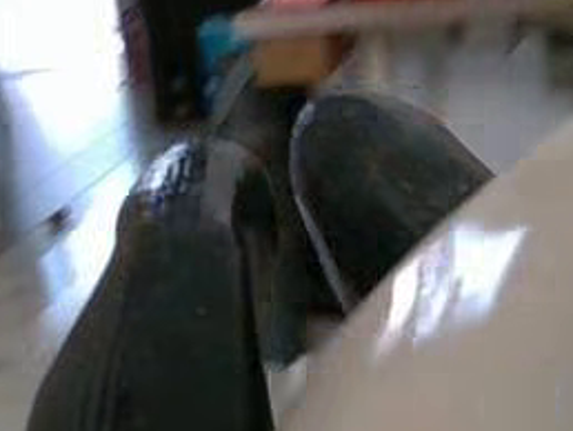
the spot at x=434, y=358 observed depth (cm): 7
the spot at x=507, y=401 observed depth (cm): 6
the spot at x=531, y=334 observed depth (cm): 6
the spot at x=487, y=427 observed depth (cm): 6
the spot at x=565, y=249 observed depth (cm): 6
